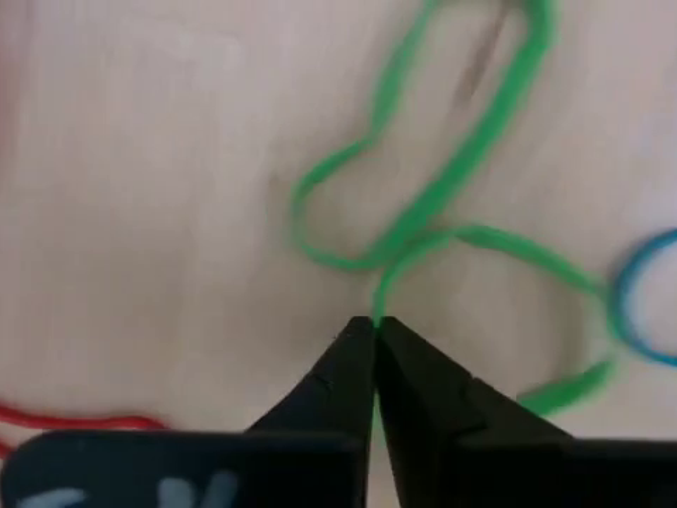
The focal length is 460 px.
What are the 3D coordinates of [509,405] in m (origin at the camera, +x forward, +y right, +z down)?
(0.065, 0.024, 0.022)

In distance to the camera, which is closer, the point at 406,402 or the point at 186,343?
the point at 406,402

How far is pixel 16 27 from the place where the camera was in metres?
0.095

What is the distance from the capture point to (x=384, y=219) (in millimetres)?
106

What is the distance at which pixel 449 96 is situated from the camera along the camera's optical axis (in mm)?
104

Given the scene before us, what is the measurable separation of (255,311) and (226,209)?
0.024 meters

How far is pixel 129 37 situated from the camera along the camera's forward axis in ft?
0.317

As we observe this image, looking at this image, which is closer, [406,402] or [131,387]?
[406,402]

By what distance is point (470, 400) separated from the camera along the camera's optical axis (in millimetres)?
66

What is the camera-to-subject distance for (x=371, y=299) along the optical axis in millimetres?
108

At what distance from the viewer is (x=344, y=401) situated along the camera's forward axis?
0.214ft

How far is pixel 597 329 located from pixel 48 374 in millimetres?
132

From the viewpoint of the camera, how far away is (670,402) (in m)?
0.117

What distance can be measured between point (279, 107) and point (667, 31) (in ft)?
0.292

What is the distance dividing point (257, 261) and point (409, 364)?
4.4 centimetres

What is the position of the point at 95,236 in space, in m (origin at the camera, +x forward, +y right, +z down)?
(0.101, -0.055, -0.004)
